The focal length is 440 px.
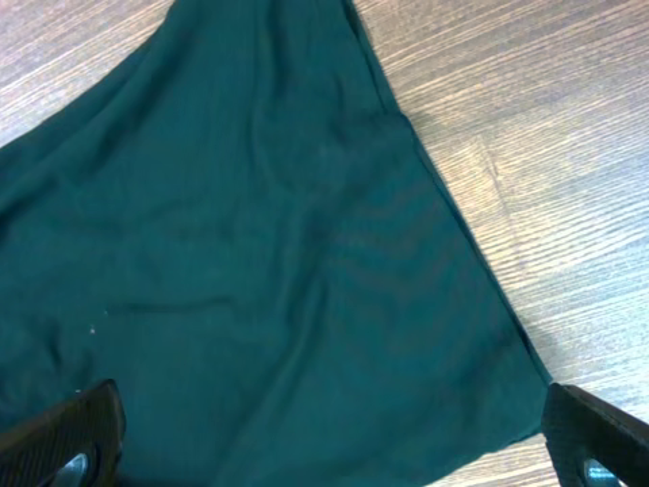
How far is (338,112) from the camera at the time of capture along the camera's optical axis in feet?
0.980

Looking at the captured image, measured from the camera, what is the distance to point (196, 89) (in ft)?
1.044

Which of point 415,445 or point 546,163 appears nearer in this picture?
point 546,163

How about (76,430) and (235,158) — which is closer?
(76,430)

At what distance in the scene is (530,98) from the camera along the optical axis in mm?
273

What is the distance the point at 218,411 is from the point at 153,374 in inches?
2.33

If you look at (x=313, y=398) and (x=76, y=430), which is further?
(x=313, y=398)

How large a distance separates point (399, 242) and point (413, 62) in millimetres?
120

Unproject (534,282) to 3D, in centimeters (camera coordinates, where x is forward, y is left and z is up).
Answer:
(28.0, -13.7, -2.5)

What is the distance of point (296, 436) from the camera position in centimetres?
31.9

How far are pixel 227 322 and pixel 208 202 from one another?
0.089 metres

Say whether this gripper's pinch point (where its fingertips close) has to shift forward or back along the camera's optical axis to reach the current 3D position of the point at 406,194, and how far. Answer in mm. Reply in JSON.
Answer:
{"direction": "forward", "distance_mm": 197}

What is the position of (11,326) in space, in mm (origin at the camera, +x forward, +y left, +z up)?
(365, 255, -68)

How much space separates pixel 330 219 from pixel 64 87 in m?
0.233

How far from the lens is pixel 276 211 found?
0.313m

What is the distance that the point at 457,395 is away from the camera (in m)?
0.291

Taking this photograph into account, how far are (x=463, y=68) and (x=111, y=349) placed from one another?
331mm

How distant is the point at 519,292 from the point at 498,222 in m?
0.048

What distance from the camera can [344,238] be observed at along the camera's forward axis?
0.304 meters

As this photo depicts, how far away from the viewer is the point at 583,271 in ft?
0.897

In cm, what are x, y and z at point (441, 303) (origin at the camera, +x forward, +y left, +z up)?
(29.2, -7.9, -4.0)

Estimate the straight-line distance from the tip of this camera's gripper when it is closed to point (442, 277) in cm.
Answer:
21.1

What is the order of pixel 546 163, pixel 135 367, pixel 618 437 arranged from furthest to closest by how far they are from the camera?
pixel 135 367, pixel 546 163, pixel 618 437

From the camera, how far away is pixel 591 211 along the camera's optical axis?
0.270 meters

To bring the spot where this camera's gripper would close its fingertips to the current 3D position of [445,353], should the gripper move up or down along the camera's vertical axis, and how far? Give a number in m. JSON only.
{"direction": "down", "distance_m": 0.040}

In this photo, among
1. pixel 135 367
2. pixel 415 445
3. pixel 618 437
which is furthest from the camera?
pixel 135 367

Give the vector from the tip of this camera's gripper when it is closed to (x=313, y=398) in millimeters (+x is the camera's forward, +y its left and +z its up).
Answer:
(220, 12, -76)
